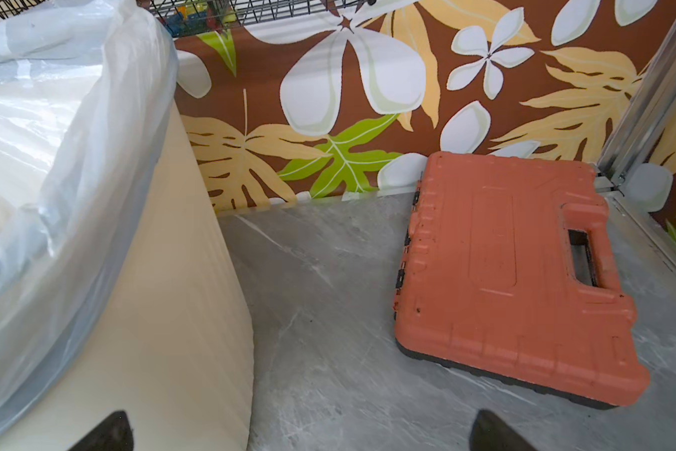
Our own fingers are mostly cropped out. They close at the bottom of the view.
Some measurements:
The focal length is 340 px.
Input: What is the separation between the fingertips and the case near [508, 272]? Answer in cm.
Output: 31.3 cm
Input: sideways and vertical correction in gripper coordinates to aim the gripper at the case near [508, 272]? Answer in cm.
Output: 20.6 cm to the right, 8.6 cm down
